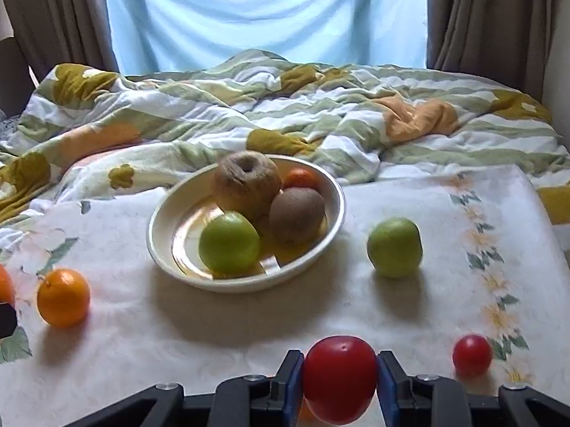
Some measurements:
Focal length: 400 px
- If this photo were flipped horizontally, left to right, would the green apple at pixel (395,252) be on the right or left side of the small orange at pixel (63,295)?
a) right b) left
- b) left
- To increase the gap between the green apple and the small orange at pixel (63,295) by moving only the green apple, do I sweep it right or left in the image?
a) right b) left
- a) right
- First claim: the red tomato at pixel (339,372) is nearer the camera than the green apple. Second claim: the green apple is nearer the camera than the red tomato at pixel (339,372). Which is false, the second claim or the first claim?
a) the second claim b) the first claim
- a) the second claim
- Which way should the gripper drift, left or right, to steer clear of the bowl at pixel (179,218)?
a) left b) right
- b) right
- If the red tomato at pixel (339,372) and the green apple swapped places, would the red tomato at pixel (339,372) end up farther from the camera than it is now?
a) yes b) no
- a) yes
